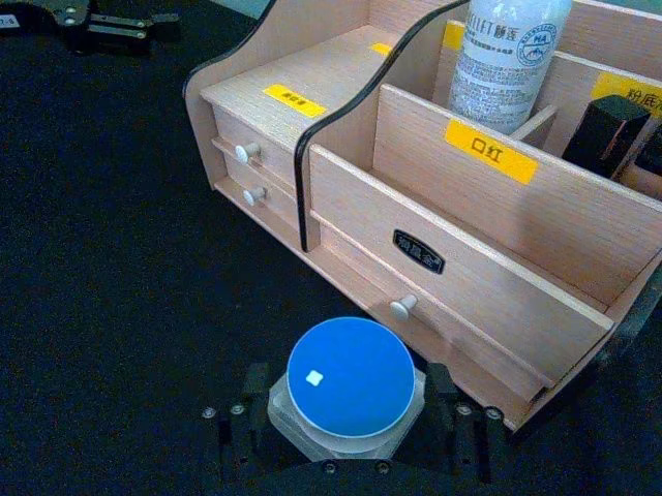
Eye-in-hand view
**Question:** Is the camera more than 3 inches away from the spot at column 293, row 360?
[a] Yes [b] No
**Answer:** a

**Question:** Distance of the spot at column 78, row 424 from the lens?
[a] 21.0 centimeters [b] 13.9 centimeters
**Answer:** a

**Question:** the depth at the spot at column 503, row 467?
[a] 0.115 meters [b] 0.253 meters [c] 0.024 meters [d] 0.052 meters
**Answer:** a

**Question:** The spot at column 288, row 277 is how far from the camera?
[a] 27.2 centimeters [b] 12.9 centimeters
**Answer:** a

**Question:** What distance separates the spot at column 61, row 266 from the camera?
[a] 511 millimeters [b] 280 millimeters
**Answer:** b

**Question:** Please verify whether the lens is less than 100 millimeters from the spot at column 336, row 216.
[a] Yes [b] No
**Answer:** b

